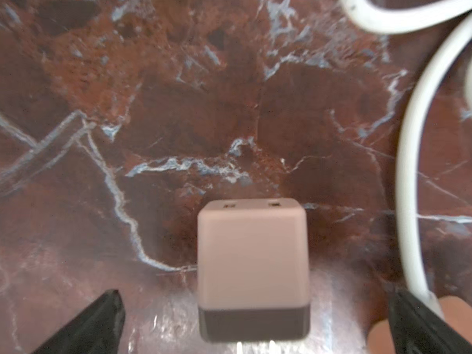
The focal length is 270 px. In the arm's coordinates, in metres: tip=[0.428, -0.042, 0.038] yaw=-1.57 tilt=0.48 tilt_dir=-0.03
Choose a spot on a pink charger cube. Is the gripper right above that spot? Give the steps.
Pink charger cube: at (252, 265)
Spot straight below the gripper: (254, 303)
Offset right in the image ≈ 0.000 m
Offset up in the image ≈ 0.013 m
Image right, in the arm's axes = (cos(yaw), sin(yaw)) = (cos(-1.57), sin(-1.57)) = (0.001, -1.000)
Image up, in the arm's axes = (-sin(yaw), cos(yaw)) = (1.000, 0.001)
Move = offset right * image right + offset up * image up = 0.000 * (0.001, -1.000) + 0.013 * (1.000, 0.001) = (0.013, 0.000) m
New position = tip + move = (0.428, -0.042) + (0.013, 0.000) = (0.441, -0.042) m
Distance to move = sqrt(0.013^2 + 0.000^2) = 0.013 m
Lined up (within 0.02 m)? 0.013 < 0.02, so yes
